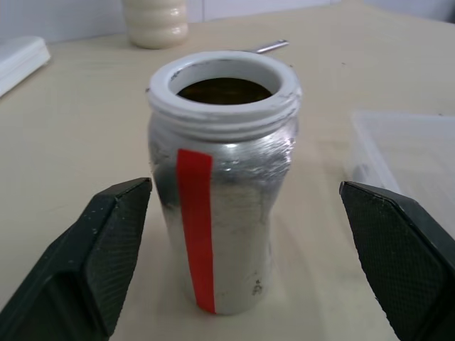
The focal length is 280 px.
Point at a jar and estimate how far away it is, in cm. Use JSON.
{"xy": [223, 191], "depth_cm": 7.8}
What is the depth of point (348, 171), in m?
0.201
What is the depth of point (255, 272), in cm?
11.9
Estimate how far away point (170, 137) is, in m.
0.076
